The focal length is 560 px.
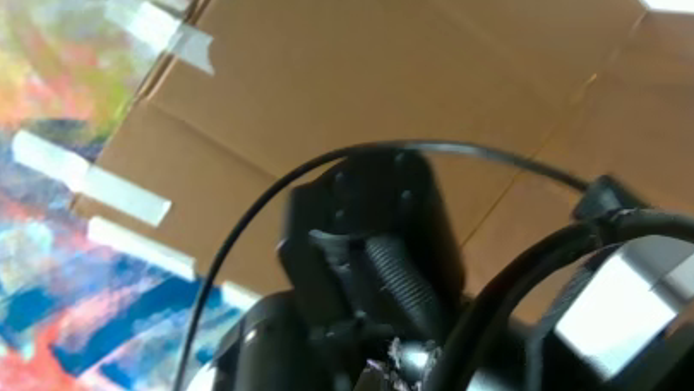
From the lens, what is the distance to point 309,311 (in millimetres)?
240

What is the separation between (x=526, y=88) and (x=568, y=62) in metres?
0.09

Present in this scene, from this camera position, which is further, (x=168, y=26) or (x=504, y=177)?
(x=504, y=177)

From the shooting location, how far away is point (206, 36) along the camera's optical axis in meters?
0.84

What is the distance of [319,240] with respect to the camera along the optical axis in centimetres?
21.9

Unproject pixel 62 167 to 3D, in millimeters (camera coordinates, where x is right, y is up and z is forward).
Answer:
(-422, 42, 871)

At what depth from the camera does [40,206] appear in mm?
884

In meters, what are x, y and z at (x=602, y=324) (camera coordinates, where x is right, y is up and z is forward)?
(0.082, -0.041, 0.170)

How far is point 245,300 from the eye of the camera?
993 millimetres

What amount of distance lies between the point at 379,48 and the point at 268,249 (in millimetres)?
384

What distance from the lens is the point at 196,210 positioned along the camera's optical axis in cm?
92.4

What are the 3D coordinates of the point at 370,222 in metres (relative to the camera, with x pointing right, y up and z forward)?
(0.010, -0.010, 0.214)

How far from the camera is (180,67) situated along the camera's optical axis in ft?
2.78

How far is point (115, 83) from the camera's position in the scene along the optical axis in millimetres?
842

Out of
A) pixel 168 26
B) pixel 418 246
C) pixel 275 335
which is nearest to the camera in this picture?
pixel 418 246

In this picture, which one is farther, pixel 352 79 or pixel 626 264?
pixel 352 79

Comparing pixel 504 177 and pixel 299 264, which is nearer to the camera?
pixel 299 264

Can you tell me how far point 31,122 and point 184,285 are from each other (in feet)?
1.10

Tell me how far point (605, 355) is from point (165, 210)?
83.2 centimetres

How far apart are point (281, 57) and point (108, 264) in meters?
0.43

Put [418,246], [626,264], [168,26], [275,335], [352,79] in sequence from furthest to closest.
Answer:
[352,79]
[168,26]
[275,335]
[418,246]
[626,264]

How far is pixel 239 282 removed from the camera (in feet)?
3.22

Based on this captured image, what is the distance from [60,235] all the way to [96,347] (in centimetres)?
20.4
